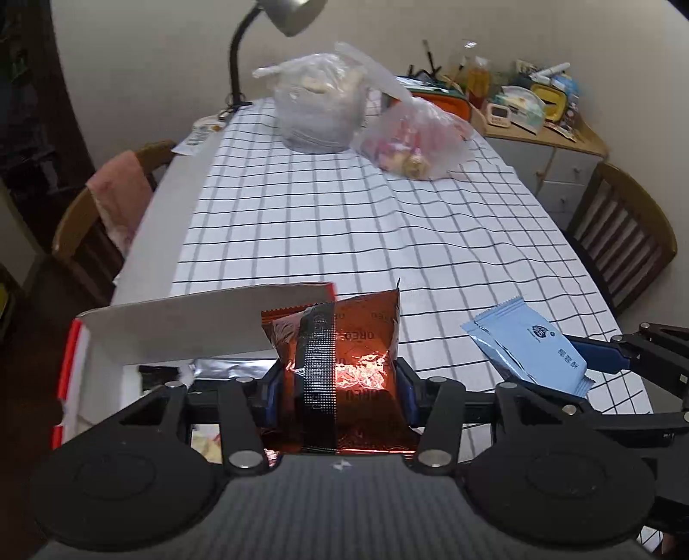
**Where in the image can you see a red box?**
x=73, y=344

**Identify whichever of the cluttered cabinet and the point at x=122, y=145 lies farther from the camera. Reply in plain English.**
The point at x=122, y=145 sits farther back.

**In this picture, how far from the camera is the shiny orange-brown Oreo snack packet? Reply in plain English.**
Somewhere near 0.123 m.

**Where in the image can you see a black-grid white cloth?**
x=344, y=224

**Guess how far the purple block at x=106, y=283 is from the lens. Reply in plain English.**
I can't answer that: there isn't a purple block in the photo.

